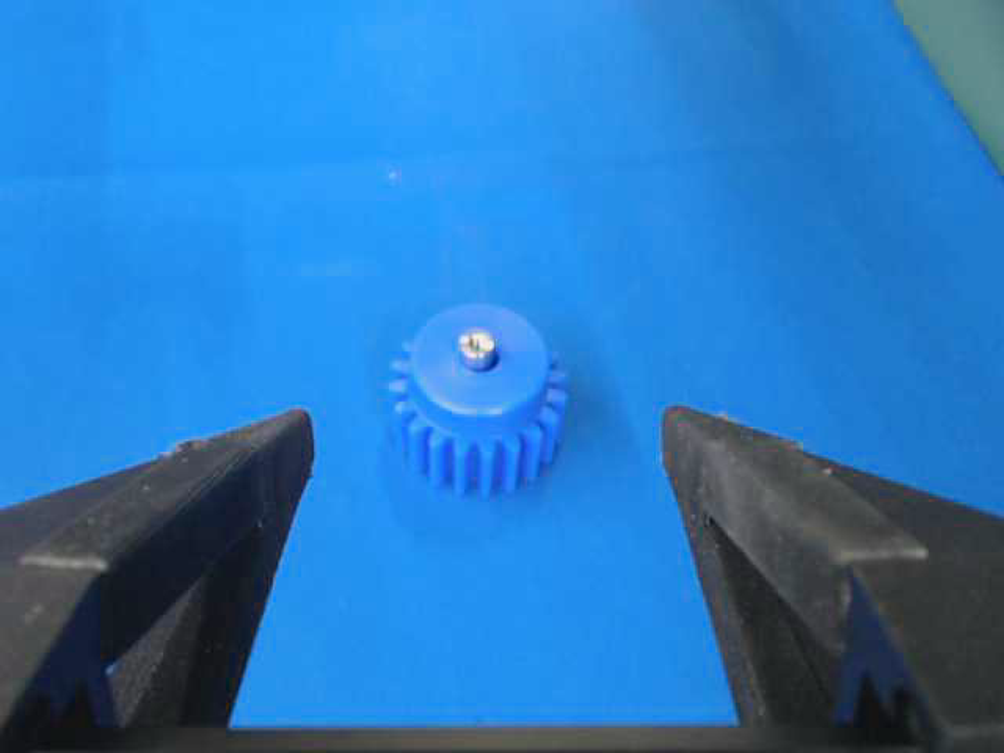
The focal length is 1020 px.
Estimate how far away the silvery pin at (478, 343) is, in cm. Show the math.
Actual size ≈ 1.6 cm
Edges: (478, 328), (478, 371)
Size in pixels = 371 − 328 = 43 px
Distance from the camera = focal length × actual size / size in pixels = 1020 × 1.6 / 43 = 38.0 cm
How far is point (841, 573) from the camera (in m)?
0.092
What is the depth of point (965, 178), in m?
0.483
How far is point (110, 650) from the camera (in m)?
0.090
